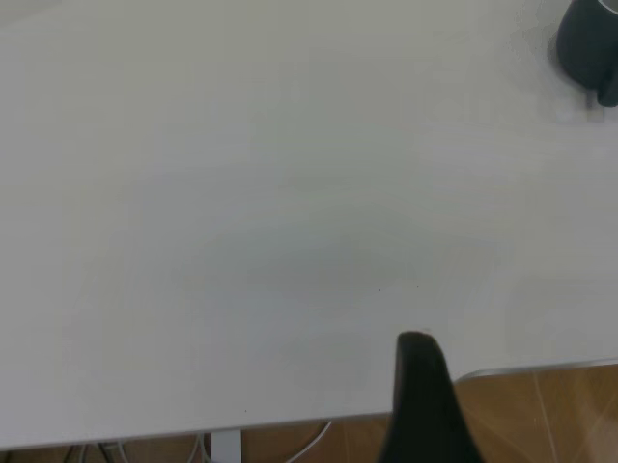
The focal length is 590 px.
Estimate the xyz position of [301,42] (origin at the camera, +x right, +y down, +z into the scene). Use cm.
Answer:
(-1.4, -19.3, 58.3)

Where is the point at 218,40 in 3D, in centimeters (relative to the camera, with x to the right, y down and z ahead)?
(-9.6, -19.7, 58.8)

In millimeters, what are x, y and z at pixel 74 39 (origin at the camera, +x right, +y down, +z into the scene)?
(-239, -199, 593)

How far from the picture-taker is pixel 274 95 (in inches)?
21.91

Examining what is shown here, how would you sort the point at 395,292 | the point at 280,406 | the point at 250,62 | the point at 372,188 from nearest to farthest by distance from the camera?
the point at 280,406 → the point at 395,292 → the point at 372,188 → the point at 250,62

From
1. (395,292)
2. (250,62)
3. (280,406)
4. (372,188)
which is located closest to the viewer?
(280,406)

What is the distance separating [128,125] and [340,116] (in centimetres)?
19.4

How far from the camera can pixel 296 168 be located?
520 mm

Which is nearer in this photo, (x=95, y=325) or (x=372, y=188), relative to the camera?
(x=95, y=325)

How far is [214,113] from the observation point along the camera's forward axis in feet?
1.800

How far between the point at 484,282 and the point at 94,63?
0.419 metres

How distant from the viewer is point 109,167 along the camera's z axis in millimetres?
525

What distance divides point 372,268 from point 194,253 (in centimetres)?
14.6

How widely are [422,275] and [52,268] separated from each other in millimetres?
299

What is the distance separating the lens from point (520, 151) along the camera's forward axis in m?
0.521

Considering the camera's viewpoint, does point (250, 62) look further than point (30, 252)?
Yes

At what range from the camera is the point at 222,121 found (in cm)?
54.5

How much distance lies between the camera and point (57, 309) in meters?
0.468

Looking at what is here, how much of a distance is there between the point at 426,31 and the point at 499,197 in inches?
7.65

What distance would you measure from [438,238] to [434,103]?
139mm

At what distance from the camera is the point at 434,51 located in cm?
57.4

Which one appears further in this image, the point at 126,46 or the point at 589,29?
the point at 126,46

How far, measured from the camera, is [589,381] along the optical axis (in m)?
1.374
